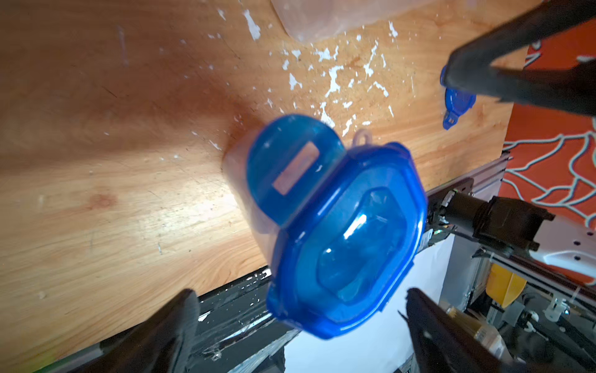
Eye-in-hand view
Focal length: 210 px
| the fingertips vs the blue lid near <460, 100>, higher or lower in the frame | lower |
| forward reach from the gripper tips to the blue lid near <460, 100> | 31 cm |
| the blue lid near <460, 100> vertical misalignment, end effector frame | up by 4 cm |
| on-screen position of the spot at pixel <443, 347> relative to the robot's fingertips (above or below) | below |
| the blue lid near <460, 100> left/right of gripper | right |
